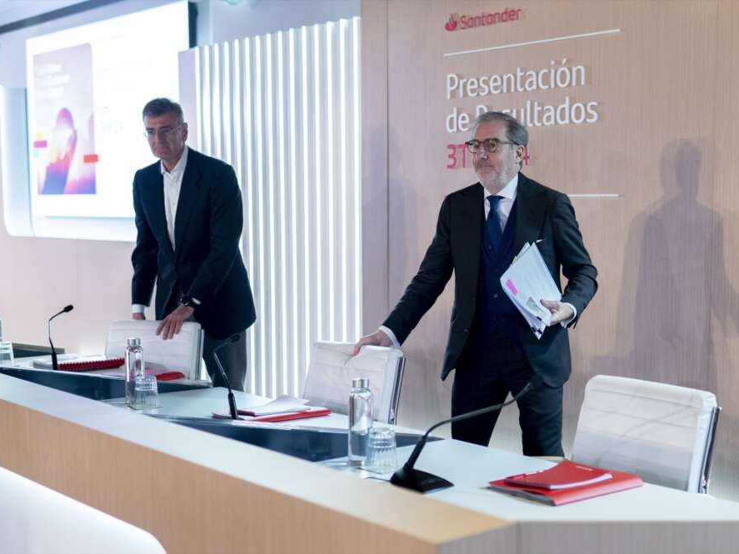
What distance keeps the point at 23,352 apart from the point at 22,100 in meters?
4.84

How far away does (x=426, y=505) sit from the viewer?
1.40 metres

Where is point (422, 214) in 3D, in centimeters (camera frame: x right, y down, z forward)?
(28, -33, 493)

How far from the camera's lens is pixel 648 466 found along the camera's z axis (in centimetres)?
260

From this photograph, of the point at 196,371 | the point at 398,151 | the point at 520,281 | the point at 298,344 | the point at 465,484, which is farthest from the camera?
the point at 298,344

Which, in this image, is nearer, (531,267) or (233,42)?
(531,267)

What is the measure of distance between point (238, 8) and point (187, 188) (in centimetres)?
247

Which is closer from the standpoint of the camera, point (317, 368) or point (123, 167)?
point (317, 368)

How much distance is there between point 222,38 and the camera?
6.62 m

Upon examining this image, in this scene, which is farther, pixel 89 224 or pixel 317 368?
pixel 89 224

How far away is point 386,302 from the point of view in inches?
202

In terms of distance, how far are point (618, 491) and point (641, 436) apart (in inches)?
19.7

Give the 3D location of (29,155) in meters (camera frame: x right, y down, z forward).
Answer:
(-3.15, -1.13, 8.70)

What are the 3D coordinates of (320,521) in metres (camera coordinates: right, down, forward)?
(-0.07, 0.37, 1.41)

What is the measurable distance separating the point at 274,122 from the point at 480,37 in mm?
1797

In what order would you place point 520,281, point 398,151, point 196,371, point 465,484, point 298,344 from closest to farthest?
point 465,484 < point 520,281 < point 196,371 < point 398,151 < point 298,344

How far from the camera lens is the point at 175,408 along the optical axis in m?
3.20

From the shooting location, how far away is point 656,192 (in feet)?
13.1

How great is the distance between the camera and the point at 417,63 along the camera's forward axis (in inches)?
194

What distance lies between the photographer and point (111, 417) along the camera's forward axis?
6.70 ft

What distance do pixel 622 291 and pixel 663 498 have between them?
2.14 metres

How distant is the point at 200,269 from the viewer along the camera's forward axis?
4402 millimetres

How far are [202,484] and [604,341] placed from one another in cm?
294
